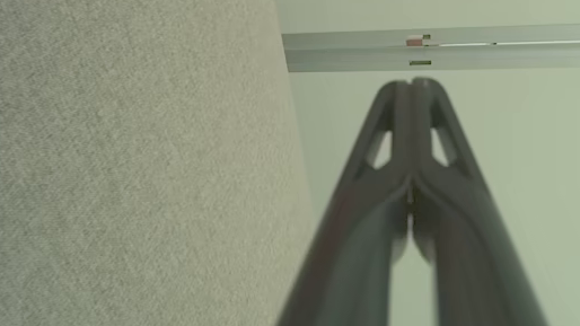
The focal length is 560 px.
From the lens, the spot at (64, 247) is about 24 cm away.
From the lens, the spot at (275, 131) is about 47 cm away.
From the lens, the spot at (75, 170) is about 24 cm away.
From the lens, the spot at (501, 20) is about 76 cm away.
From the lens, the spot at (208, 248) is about 35 cm away.
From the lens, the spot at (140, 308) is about 29 cm away.
